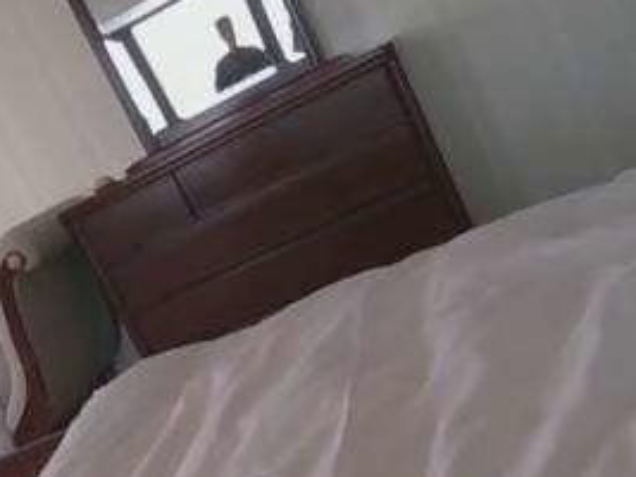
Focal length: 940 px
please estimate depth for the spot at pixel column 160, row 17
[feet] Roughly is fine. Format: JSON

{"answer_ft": 11}

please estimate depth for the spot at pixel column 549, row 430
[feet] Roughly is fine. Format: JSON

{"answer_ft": 2}

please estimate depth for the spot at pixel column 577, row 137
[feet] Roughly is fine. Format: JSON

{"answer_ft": 11}

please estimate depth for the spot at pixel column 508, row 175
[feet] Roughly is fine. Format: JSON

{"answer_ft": 11}

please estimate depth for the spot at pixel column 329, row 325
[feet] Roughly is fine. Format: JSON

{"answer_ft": 4}

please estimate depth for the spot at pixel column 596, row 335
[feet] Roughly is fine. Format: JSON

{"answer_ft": 3}

